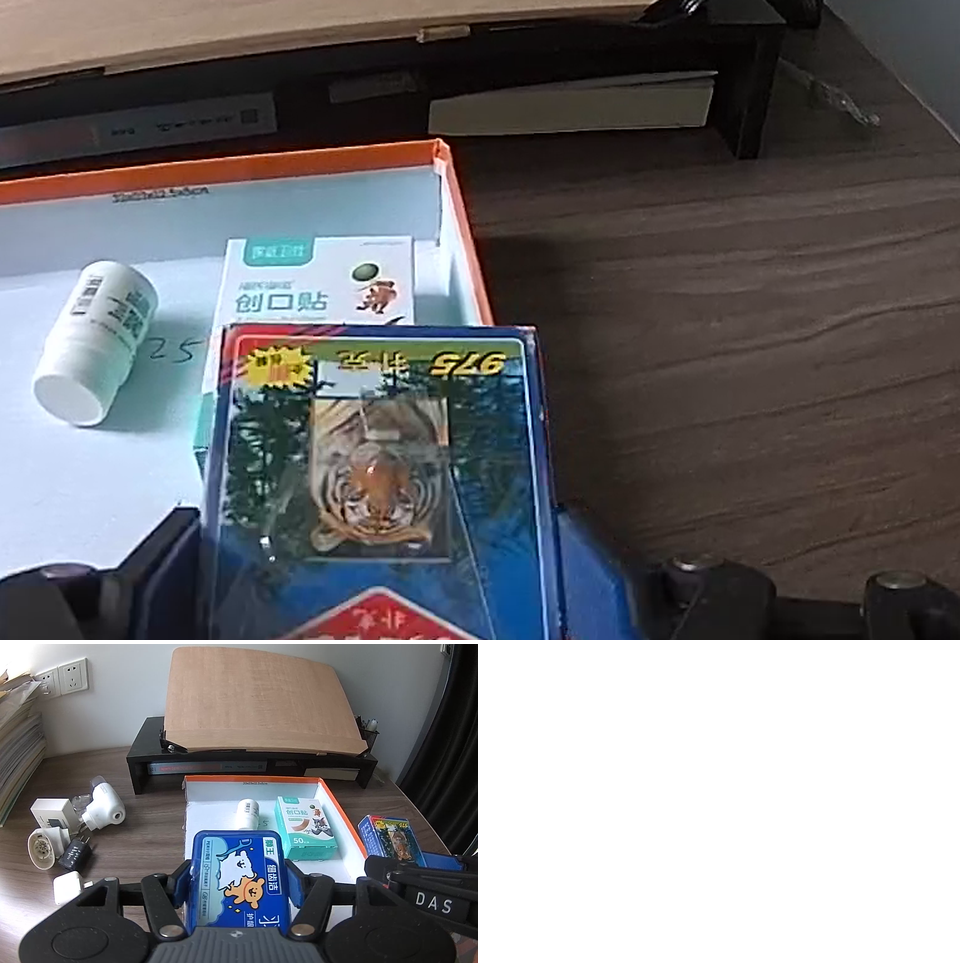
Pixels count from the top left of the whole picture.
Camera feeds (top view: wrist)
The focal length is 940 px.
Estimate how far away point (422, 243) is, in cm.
38.2
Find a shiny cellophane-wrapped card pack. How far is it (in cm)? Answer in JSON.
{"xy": [382, 552], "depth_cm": 13.0}
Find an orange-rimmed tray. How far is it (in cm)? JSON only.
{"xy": [457, 226], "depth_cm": 32.7}
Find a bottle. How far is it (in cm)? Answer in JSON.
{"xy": [101, 345], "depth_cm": 31.3}
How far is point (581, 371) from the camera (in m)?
0.337
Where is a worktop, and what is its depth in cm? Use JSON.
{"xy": [809, 364], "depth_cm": 33.3}
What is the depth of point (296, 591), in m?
0.126
